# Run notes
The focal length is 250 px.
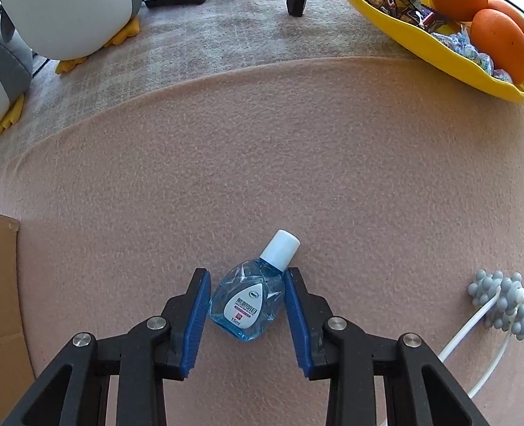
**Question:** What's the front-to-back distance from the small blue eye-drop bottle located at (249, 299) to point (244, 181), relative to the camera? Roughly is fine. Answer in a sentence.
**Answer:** I'd say 30 mm.

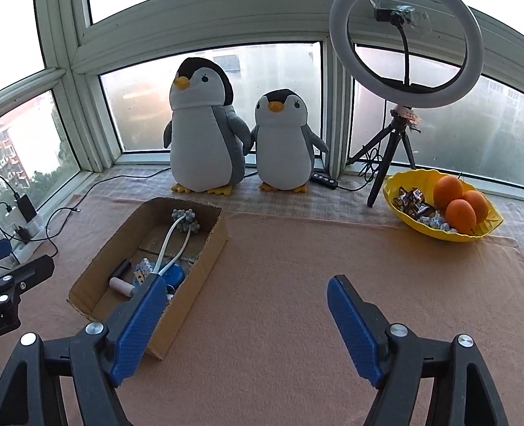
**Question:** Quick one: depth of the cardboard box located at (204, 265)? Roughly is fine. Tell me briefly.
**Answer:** Depth: 366 mm.

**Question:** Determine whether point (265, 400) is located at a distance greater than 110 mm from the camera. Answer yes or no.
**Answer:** yes

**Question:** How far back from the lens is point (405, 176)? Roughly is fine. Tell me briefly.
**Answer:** Approximately 496 mm.

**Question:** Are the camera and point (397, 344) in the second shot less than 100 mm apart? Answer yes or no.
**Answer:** yes

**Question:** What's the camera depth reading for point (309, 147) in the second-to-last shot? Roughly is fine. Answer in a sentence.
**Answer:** Point (309, 147) in the second-to-last shot sits about 139 mm away.

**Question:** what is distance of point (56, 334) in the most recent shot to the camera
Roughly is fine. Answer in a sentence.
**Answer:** That's 289 mm.

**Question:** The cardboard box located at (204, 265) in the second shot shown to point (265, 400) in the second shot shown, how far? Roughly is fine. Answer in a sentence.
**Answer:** The distance is about 211 mm.

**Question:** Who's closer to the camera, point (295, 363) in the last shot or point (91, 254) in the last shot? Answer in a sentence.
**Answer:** I'd say point (295, 363) in the last shot.

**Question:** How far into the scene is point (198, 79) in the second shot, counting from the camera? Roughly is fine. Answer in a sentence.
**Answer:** Point (198, 79) in the second shot sits about 442 mm away.

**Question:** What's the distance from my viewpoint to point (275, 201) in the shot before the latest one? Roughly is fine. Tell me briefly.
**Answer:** About 134 mm from the camera.

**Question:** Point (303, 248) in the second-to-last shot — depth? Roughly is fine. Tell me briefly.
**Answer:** 129 mm or so.

